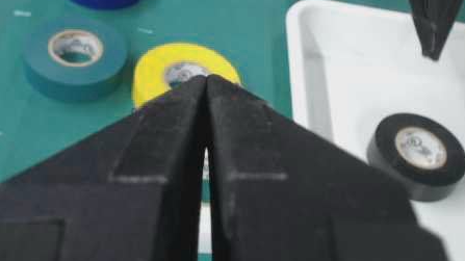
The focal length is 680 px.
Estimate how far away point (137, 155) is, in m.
0.08
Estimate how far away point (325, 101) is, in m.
0.51
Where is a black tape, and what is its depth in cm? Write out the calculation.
Pixel: (387, 152)
Edge pixels: (380, 121), (454, 184)
Apparent span = √((454 − 380)² + (184 − 121)²) = 97 px
Actual span ≈ 6.4 cm
Distance = focal length × actual span / apparent span = 680 × 6.4 / 97 = 44.9 cm
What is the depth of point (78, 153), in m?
0.08
